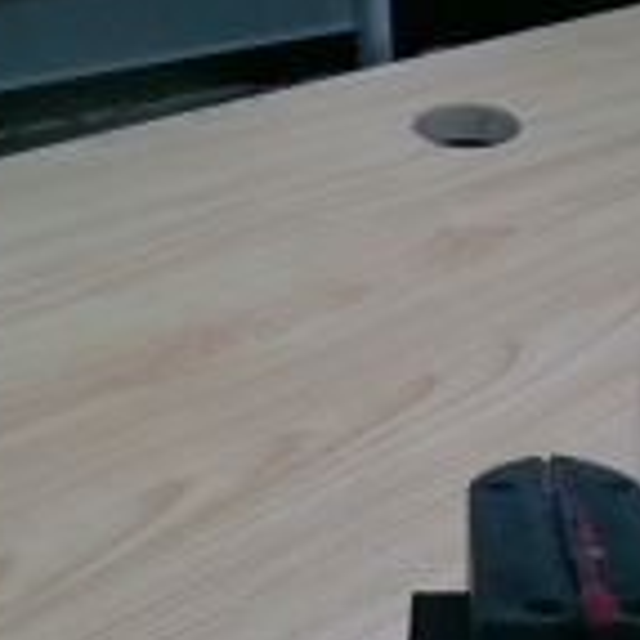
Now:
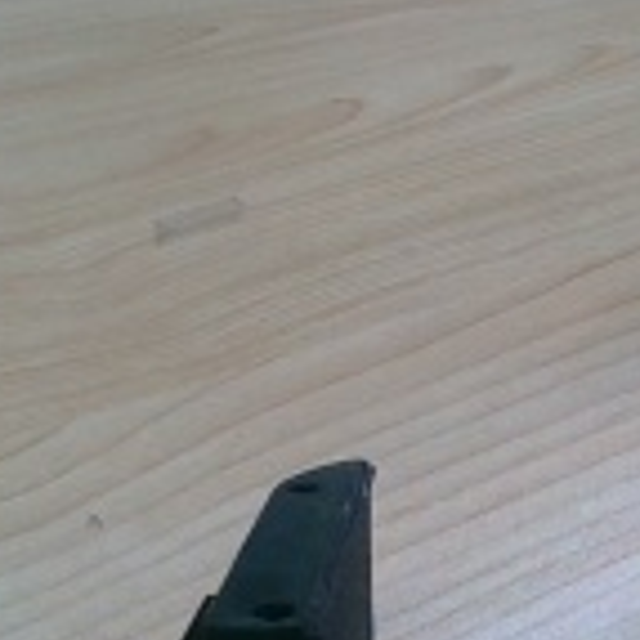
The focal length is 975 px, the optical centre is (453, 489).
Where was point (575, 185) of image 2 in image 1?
out of view
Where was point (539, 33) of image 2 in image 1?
[237, 419]
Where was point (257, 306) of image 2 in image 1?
out of view
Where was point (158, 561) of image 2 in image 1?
out of view
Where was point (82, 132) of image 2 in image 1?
out of view
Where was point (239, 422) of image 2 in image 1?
out of view
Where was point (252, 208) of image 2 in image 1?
out of view
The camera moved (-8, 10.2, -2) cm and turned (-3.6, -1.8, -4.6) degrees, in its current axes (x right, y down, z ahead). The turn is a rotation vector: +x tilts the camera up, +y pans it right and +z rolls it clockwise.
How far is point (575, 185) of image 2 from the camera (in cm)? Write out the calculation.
Same point in image 1: out of view, so can't triangulate
Estimated depth ~ 24.6 cm
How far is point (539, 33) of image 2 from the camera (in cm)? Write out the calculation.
Same point in image 1: (237, 419)
Lens distortion: small
Corrected for the turn = (237, 419) rotated by (3.6, 1.8, 4.6) degrees = (276, 342)
Shift in y = 342 - 33 = 309 px
Pixels from centre = 342 - 489 = -147 px
Depth = (focal length * move down - pixels from centre * move ahead) / shift = (975 * 10.2 - (-147) * (-2)) / 309 = (9945 - 294) / 309 = 9651 / 309 = 31.2 cm
